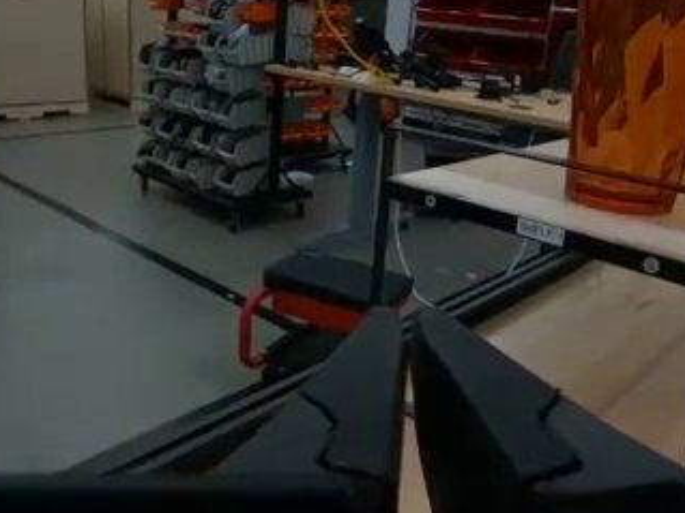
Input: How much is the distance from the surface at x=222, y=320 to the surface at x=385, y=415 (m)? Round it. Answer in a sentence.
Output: The distance from the surface at x=222, y=320 to the surface at x=385, y=415 is 2.5 m.
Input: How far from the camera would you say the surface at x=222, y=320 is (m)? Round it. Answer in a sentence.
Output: The camera sees the surface at x=222, y=320 at a depth of 2.5 m.
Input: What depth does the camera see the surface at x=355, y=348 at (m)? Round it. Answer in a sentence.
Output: The surface at x=355, y=348 appears at a camera distance of 0.1 m.
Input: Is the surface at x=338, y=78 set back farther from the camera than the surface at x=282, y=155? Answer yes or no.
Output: No.
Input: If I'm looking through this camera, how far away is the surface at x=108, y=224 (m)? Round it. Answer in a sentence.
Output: From where the picture was taken, the surface at x=108, y=224 is about 3.4 m away.
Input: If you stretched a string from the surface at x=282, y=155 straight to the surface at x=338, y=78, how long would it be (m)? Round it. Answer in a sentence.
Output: In the real scene, the surface at x=282, y=155 and the surface at x=338, y=78 are separated by 0.8 m, point to point.
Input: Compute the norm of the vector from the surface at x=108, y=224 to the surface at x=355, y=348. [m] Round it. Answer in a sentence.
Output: The real-world distance between the surface at x=108, y=224 and the surface at x=355, y=348 is approximately 3.5 m.
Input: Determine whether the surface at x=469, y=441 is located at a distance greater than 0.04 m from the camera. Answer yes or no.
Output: Yes.
